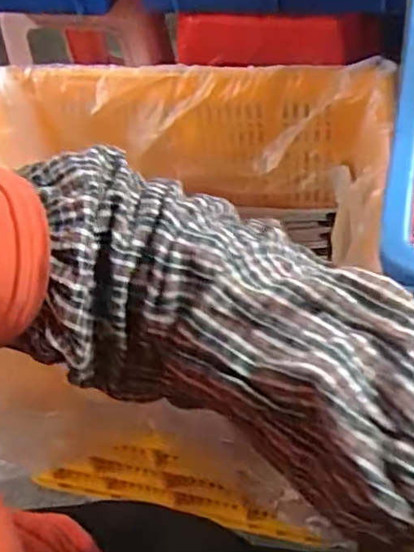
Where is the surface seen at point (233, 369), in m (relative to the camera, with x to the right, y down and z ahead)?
(0.011, 0.038, 0.252)

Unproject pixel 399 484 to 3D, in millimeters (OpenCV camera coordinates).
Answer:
(65, 71, 208)

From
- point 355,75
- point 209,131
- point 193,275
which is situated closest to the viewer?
point 193,275

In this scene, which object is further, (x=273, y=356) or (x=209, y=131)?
(x=209, y=131)

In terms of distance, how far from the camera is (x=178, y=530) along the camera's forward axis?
1.490ft

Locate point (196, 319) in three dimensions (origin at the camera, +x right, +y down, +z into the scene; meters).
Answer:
(-0.004, 0.018, 0.257)

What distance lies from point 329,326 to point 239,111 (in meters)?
0.526

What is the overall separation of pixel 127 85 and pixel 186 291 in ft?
1.701

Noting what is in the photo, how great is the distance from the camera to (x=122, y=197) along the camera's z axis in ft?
0.956

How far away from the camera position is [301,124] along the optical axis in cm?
74.0

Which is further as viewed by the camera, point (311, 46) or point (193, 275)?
point (311, 46)

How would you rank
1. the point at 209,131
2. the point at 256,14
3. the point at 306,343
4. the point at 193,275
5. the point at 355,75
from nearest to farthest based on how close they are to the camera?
the point at 306,343
the point at 193,275
the point at 355,75
the point at 209,131
the point at 256,14

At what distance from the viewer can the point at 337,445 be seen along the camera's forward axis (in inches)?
8.52

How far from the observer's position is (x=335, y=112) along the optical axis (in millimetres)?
716

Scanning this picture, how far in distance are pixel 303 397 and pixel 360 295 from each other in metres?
0.049

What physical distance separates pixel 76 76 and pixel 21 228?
532 millimetres

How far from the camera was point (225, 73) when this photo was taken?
704 mm

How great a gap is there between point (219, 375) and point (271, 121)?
54.3cm

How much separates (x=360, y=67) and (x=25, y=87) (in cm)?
40.3

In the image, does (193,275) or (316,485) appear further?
(193,275)

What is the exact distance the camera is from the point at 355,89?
0.684 metres

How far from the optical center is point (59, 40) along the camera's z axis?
1.076 m

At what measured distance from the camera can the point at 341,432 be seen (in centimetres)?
21.5
